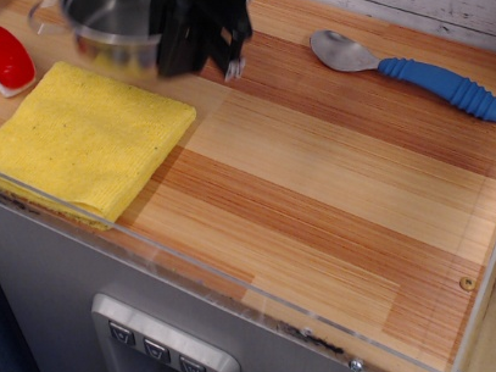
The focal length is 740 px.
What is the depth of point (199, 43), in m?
0.402
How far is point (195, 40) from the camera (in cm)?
39.9
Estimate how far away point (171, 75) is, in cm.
41.7
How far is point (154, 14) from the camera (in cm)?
41.2
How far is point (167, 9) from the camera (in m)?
0.405
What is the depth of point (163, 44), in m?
0.427
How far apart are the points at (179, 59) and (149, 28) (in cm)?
3.1
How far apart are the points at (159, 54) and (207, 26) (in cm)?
5.0
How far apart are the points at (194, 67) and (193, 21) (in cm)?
4.8
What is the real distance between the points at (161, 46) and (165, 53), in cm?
1.6
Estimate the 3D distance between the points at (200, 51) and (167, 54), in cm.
2.2
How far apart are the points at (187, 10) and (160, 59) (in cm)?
5.2
